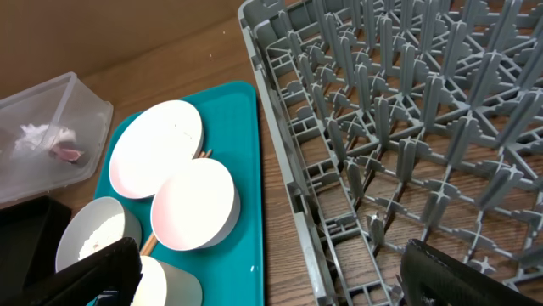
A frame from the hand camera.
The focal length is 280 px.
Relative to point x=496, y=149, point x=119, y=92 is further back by 34 cm.
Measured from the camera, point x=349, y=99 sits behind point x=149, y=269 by 11 cm.
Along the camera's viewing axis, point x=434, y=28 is 34 cm out.
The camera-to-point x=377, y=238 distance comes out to 26 cm.
